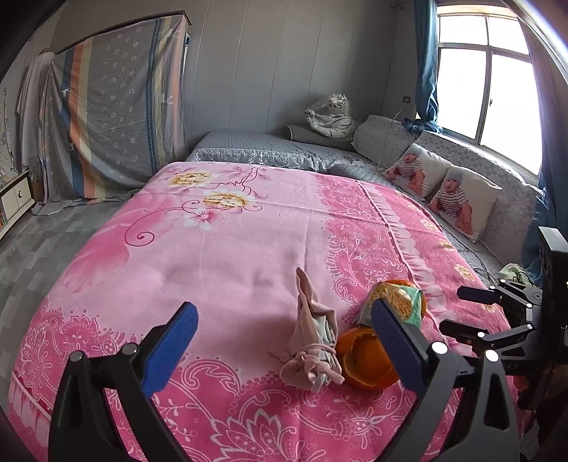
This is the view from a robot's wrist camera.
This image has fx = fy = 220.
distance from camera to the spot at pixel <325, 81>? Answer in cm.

Estimated at 187 centimeters.

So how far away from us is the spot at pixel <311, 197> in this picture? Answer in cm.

That's 45 centimeters.

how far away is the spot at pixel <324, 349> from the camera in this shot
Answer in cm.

About 15 centimeters.

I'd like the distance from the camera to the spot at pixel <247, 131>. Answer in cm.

It's 201 centimeters away.

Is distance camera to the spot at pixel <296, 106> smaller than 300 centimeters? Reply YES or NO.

YES

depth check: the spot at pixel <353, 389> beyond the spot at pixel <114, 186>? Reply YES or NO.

NO

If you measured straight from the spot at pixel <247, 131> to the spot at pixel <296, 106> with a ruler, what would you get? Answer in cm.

I get 59 centimeters.

